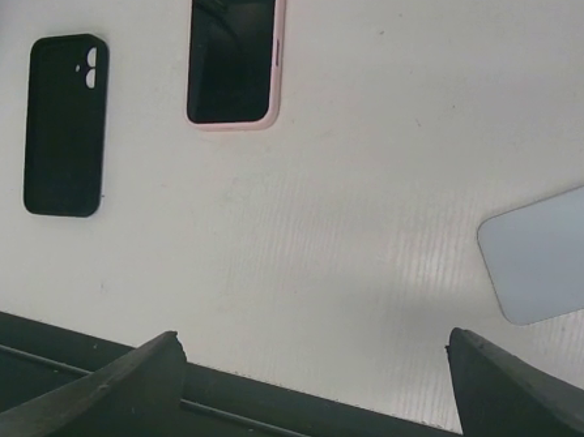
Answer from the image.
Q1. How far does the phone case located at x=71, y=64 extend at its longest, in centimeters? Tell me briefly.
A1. I make the phone case located at x=71, y=64 about 15.3 centimetres.

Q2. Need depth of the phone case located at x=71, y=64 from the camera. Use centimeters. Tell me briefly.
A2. The depth is 42.9 centimetres.

